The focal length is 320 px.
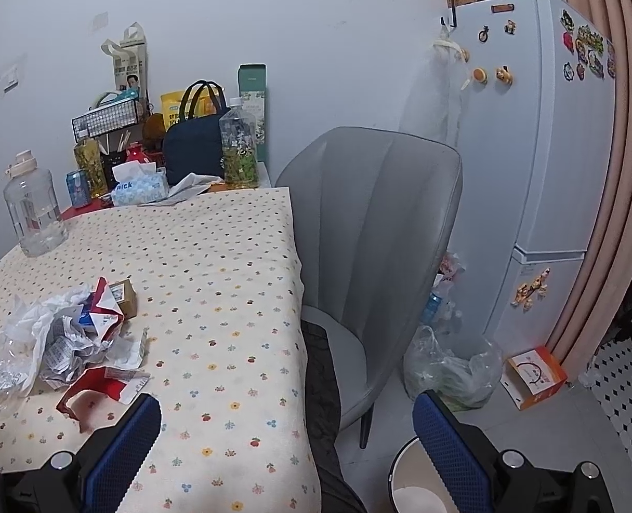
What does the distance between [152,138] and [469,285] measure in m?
1.282

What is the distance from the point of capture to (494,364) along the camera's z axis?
86.4 cm

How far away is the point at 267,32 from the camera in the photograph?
92.7 centimetres

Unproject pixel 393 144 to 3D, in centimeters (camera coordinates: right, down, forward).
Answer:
(17.3, -24.9, 66.2)

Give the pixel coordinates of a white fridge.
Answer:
[551, 128]

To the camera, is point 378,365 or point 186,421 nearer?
point 186,421

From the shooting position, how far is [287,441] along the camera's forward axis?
0.209m

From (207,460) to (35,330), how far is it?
9.94 inches

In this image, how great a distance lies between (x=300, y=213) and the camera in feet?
2.550

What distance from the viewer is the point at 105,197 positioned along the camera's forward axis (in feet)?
2.691

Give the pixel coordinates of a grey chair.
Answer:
(379, 237)

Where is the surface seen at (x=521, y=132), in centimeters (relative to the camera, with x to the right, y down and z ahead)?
(63.0, -40.0, 77.8)

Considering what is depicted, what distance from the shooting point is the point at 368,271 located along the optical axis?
2.256 feet

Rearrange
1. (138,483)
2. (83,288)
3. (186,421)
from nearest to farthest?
(138,483), (186,421), (83,288)

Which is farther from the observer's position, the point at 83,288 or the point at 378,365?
the point at 378,365

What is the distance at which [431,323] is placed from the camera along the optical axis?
1.111 metres

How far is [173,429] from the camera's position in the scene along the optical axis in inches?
8.08

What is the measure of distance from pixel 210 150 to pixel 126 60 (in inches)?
20.99

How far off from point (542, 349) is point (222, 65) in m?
1.703
